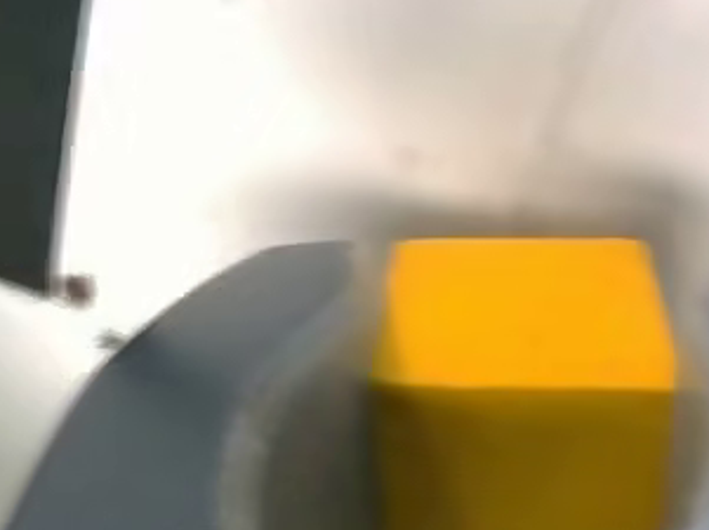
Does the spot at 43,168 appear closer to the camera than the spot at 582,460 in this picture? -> No.
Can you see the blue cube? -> No.
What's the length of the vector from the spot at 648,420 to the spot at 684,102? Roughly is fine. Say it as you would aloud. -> Eighty-one millimetres.
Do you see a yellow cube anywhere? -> Yes.
